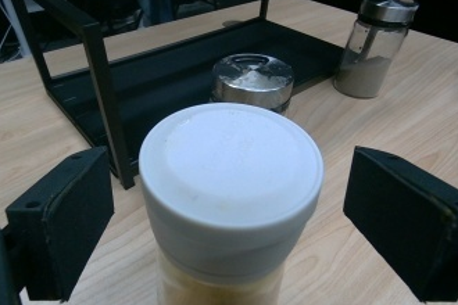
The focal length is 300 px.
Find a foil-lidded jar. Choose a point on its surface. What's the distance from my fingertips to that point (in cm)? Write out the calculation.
Where the fingertips would meet: at (229, 182), depth ≈ 11.4 cm
Foil-lidded jar: at (254, 76), depth ≈ 20.6 cm
Ahead = object depth − fingertip depth = 20.6 − 11.4 = 9.2 cm
Right of the fingertips ≈ 2.5 cm
Down from the fingertips ≈ -6.6 cm
Straight-line distance = √(ahead² + right² + down²) = √(9.2² + 2.5² + (-6.6)²) = 11.6 cm
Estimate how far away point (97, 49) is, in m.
0.190
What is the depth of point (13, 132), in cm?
33.8
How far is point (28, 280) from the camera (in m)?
0.073
